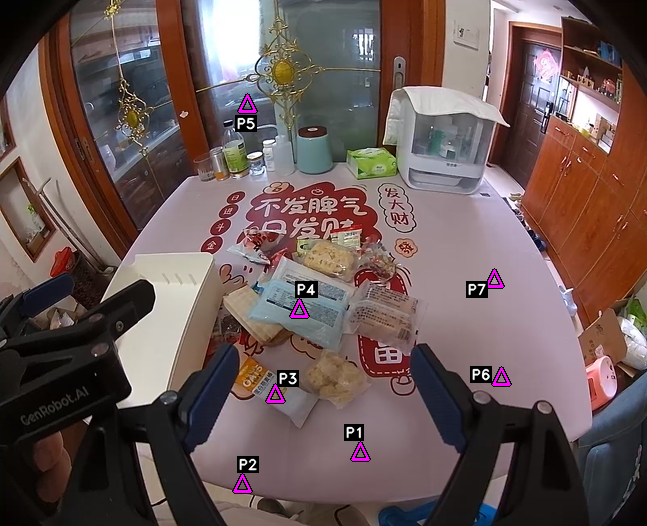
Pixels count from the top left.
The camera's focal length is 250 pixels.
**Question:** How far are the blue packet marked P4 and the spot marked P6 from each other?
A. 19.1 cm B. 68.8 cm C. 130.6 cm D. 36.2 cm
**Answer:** D.

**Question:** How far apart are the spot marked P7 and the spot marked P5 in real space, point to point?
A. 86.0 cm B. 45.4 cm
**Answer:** A.

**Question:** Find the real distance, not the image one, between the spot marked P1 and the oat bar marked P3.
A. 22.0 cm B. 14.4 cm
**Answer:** B.

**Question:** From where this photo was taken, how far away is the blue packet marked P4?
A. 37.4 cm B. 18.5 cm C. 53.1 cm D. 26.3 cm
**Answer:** A.

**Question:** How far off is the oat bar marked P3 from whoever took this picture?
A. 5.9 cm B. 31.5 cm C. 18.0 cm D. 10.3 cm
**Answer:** B.

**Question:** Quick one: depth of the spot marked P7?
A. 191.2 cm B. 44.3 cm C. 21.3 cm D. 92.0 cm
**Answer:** B.

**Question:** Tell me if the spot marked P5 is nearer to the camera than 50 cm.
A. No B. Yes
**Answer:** A.

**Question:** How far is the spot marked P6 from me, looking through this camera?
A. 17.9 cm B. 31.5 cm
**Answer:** B.

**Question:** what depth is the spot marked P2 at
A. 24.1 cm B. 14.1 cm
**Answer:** A.

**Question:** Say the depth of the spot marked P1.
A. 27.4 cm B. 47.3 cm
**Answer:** A.

